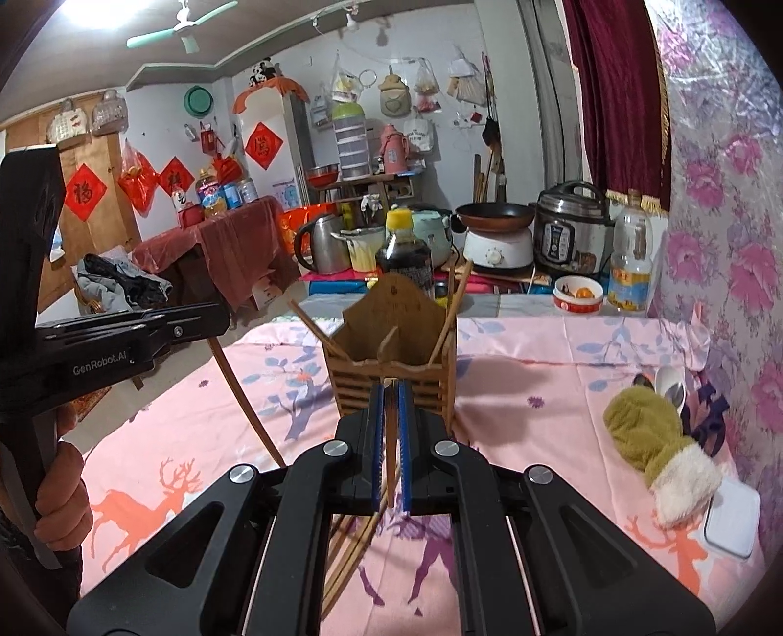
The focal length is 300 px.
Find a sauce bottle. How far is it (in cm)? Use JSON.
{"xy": [406, 255], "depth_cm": 36.5}
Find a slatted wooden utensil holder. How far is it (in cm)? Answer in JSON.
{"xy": [390, 332], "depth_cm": 35.2}
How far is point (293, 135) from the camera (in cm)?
207.7
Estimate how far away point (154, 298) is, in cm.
140.3
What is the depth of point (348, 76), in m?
1.94
